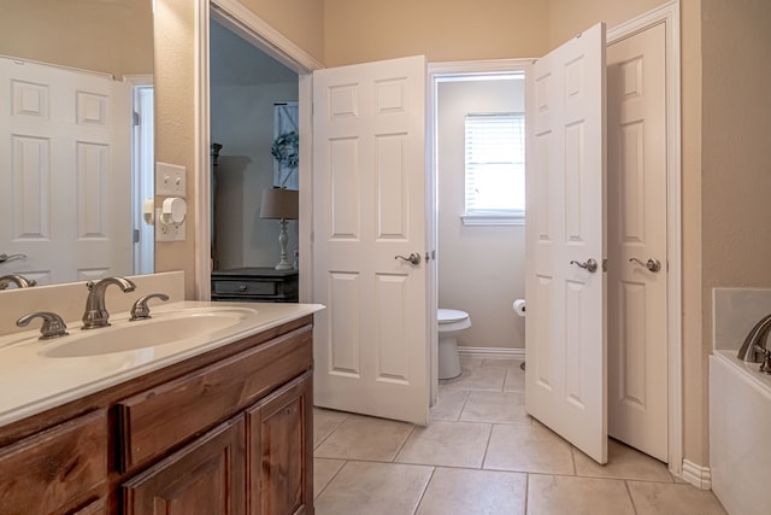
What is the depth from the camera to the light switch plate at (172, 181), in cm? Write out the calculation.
Edges: (170, 163), (170, 196)
Real size across the view ≈ 11.6 cm
Apparent size = 196 - 163 = 33 px
Focal length ≈ 530 px
Distance = focal length · real size / apparent size = 530 · 11.6 / 33 = 186.3 cm
